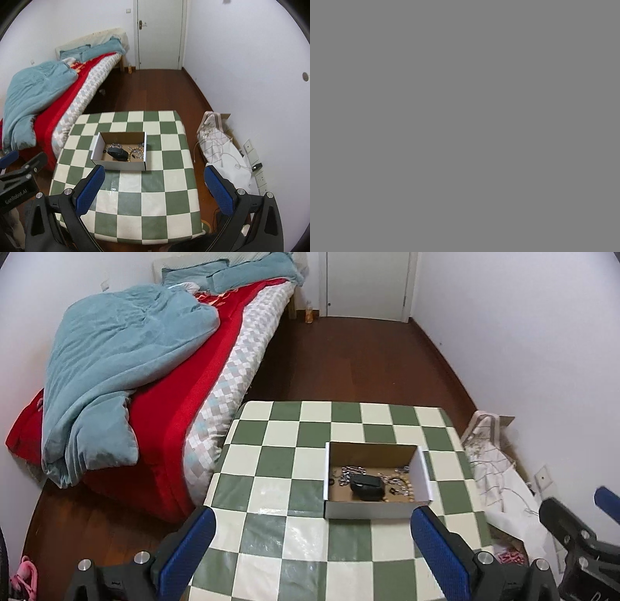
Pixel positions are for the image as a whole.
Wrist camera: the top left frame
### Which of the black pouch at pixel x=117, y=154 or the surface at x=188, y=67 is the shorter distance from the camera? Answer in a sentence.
Looking at the black pouch at pixel x=117, y=154 and the surface at x=188, y=67, the camera sits closer to the black pouch at pixel x=117, y=154.

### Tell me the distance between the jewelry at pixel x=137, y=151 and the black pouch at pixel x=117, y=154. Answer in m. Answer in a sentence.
The jewelry at pixel x=137, y=151 and the black pouch at pixel x=117, y=154 are 0.084 metres apart.

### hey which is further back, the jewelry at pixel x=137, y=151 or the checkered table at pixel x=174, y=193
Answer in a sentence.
Of the jewelry at pixel x=137, y=151 and the checkered table at pixel x=174, y=193, the more remote from the camera is the jewelry.

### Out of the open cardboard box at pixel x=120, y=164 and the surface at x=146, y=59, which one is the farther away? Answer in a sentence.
Of the open cardboard box at pixel x=120, y=164 and the surface at x=146, y=59, the one with the larger depth is the surface at x=146, y=59.

